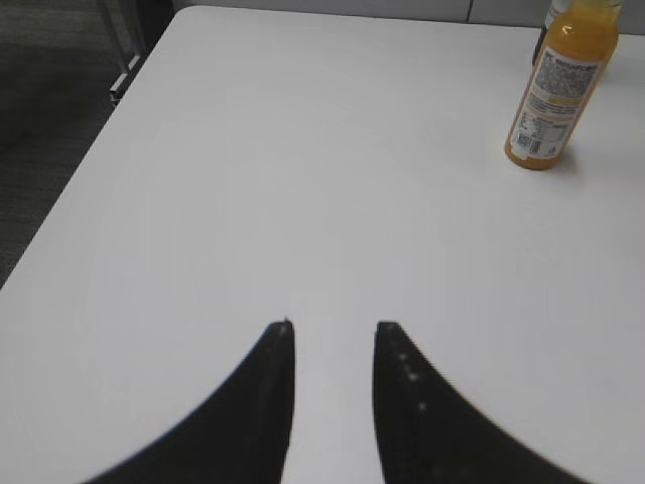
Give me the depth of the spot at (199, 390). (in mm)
360
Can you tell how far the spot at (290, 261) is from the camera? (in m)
0.431
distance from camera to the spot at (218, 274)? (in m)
0.425
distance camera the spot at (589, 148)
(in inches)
20.1
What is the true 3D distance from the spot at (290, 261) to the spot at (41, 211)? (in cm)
116.5
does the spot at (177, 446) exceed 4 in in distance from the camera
Nope.
